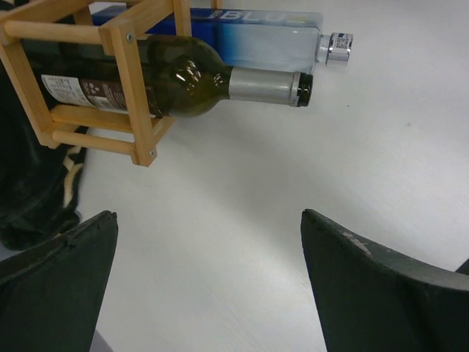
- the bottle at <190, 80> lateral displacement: 1.6 centimetres to the left
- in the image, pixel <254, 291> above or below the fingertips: below
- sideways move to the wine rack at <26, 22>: 14.4 centimetres to the left
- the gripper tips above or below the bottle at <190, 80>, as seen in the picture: below
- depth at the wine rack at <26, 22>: 25.0 centimetres
